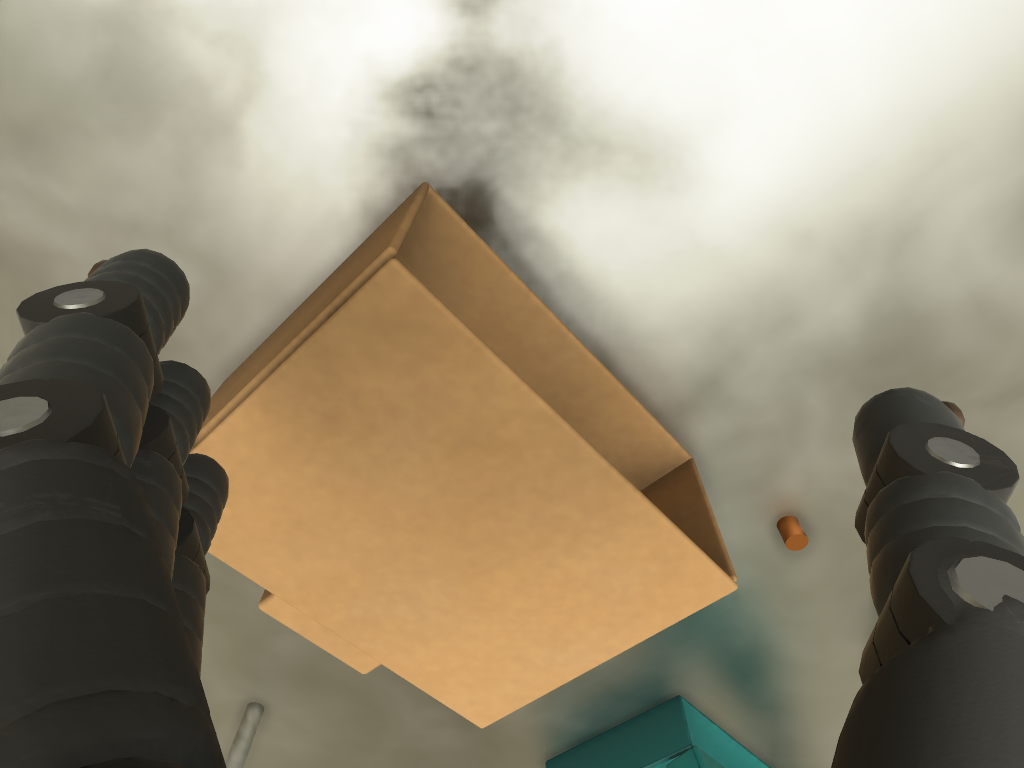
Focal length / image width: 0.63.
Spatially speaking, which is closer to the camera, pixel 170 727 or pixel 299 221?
pixel 170 727

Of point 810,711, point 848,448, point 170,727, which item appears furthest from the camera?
point 810,711

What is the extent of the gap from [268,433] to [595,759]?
0.299m

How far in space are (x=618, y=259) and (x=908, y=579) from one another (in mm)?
171

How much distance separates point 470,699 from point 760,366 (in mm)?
172

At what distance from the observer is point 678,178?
0.739 ft

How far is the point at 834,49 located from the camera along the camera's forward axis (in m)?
0.205

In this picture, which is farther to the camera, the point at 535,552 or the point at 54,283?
the point at 54,283

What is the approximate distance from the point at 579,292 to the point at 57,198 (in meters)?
0.188

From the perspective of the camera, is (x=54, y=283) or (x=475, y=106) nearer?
(x=475, y=106)

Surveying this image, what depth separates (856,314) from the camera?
250mm

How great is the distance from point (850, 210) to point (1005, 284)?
0.227ft

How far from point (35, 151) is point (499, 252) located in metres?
0.161

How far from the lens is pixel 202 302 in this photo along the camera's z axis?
0.251 metres

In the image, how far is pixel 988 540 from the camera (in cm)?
9.2

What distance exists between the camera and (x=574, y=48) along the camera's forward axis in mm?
206

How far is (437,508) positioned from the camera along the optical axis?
0.668 feet

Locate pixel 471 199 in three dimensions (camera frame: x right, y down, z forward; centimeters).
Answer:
(-1.4, -6.4, 23.0)

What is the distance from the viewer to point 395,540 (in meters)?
0.211

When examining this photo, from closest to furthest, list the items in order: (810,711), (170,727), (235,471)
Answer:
(170,727), (235,471), (810,711)

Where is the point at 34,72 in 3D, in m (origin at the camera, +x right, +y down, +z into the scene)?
(-0.153, -0.100, 0.212)

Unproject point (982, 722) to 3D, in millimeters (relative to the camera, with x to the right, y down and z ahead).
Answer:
(47, 34, 67)

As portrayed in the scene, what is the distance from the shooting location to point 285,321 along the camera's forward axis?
246mm
